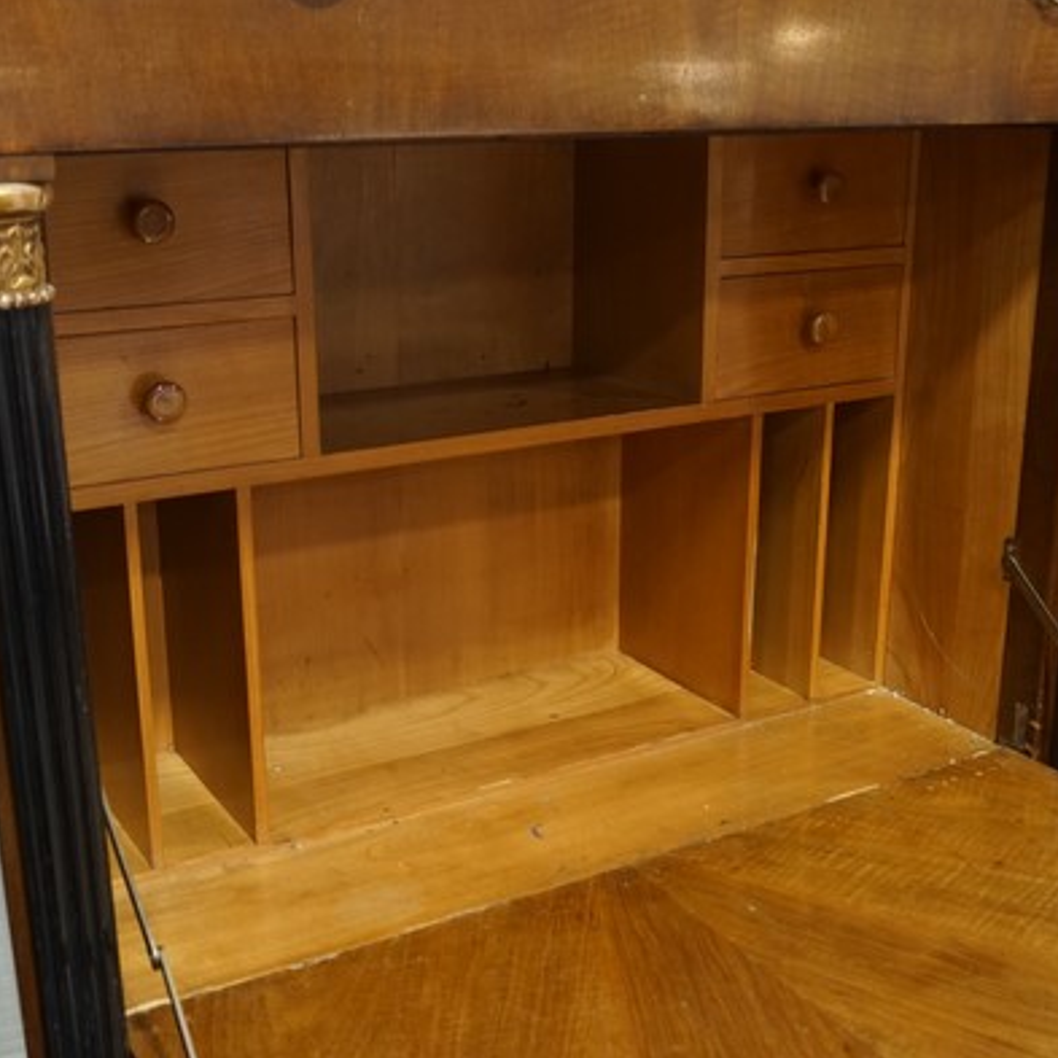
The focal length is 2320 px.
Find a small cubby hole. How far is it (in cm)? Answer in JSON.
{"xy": [504, 284], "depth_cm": 200.3}
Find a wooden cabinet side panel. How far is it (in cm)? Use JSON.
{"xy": [962, 415], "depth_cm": 195.5}
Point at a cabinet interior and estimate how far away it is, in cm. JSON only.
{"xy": [566, 480], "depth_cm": 208.5}
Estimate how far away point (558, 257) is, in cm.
202.1
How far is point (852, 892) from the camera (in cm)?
171.5
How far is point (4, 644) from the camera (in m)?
1.393
